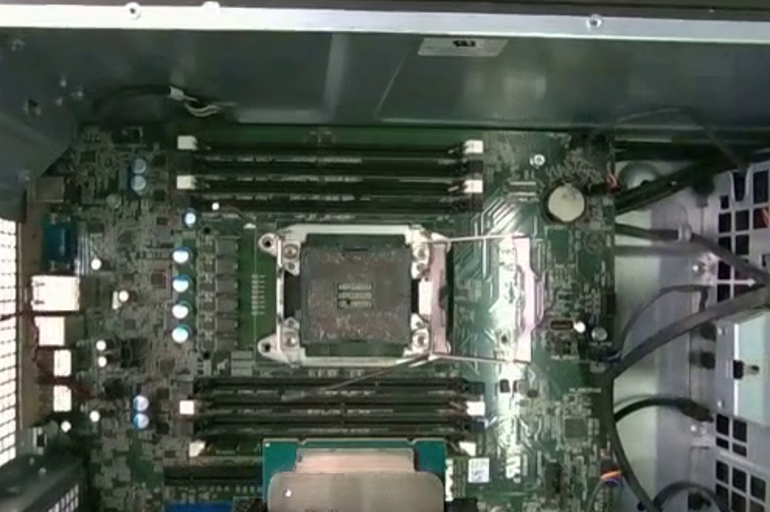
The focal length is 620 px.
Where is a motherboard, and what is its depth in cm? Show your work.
Position in the image: (286, 281)
Edges: (34, 351), (602, 359)
Apparent size = √((602 − 34)² + (359 − 351)²) = 568 px
True size ≈ 30.0 cm
Depth = focal length × true size ÷ apparent size = 620 × 30.0 ÷ 568 = 32.7 cm
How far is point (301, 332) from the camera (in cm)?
32.8
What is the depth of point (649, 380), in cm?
35.2
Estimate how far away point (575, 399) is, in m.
0.34
